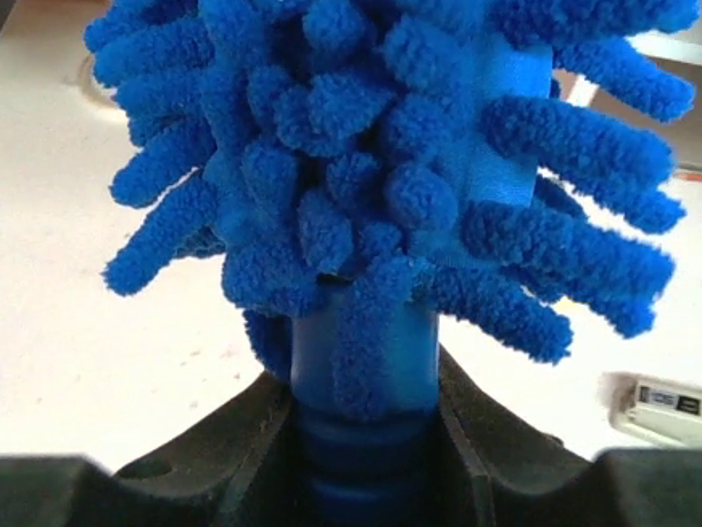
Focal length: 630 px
Question: Quick one: depth of point (532, 21)? Answer in a sentence.
Answer: It's roughly 7.9 centimeters from the lens.

Question: Report the point-to-point distance between point (145, 63) and point (364, 369). Tell me briefly.
Answer: Estimated: 5.8 centimeters.

Question: How far into the scene is point (346, 353), counting from the camera? Tell me briefly.
Answer: Approximately 9.3 centimeters.

Question: How far does point (532, 395) lie from the point of view of this shot? Answer in a sentence.
Answer: The depth is 45.7 centimeters.

